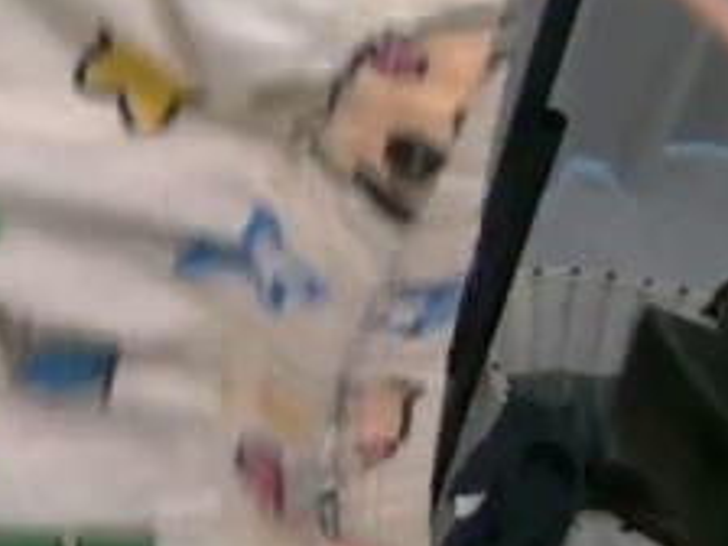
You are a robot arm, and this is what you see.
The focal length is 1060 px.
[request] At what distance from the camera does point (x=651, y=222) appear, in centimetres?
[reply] 183.8 centimetres or so.
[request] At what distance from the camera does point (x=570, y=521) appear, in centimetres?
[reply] 90.7 centimetres or so.
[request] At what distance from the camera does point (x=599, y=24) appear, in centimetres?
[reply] 161.4 centimetres or so.
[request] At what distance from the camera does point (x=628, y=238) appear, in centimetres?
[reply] 180.9 centimetres or so.
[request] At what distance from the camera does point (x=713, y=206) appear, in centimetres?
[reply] 188.0 centimetres or so.
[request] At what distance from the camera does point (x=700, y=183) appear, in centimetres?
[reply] 190.9 centimetres or so.
